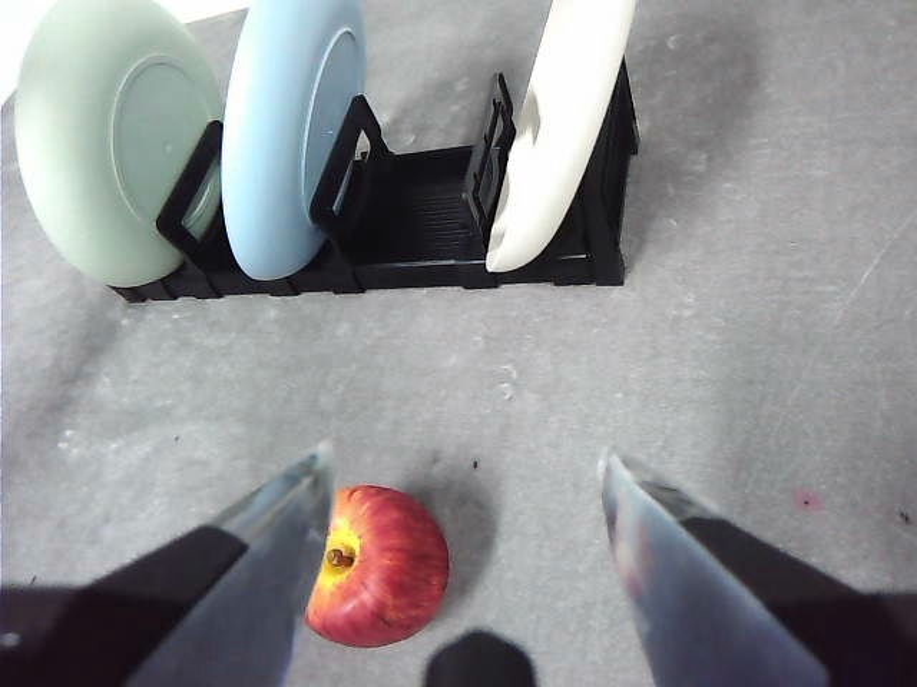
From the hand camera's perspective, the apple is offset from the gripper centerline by 112 mm down.
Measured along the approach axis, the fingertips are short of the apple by 102 mm.
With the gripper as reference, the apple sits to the left.
